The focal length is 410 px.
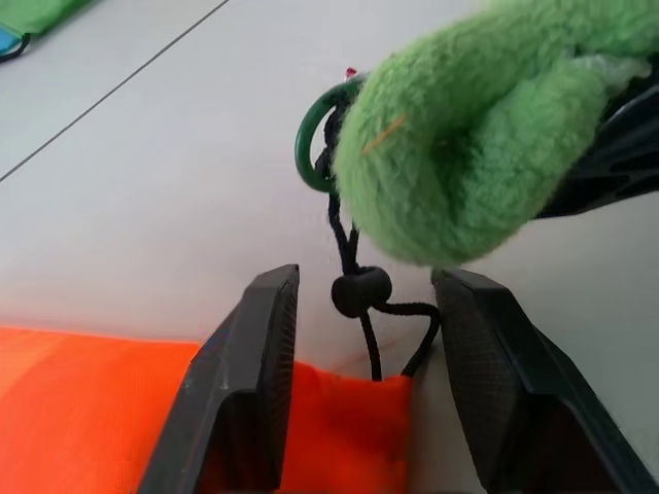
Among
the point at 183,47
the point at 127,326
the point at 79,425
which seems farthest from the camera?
the point at 183,47

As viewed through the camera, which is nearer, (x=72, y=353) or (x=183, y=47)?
(x=72, y=353)

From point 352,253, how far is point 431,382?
37mm

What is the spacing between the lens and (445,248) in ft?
0.201

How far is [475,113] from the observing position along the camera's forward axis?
0.060 m

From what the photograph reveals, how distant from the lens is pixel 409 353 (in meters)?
0.096

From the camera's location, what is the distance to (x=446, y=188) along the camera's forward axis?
0.198 feet

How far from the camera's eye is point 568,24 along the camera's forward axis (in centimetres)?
5.6

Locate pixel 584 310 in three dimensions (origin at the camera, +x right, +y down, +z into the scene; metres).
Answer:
(0.051, 0.012, 0.081)

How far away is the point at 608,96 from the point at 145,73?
0.654 ft

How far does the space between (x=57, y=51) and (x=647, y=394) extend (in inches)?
12.21

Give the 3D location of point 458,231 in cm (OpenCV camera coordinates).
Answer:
(1.9, -0.3, 6.0)

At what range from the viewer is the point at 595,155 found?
0.062 meters

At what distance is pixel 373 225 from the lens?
61 mm

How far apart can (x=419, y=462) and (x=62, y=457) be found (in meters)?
0.071

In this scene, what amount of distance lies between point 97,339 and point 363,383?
6.9 cm

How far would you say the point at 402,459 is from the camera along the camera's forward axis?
0.084 meters

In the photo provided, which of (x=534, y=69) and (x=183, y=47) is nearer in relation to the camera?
(x=534, y=69)

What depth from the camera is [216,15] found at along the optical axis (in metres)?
0.207

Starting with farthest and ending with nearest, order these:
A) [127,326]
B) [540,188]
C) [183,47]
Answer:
[183,47] → [127,326] → [540,188]

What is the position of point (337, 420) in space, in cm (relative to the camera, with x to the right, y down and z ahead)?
(0.2, 3.7, 8.7)

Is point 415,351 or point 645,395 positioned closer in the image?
point 645,395

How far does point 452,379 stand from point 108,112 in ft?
0.612
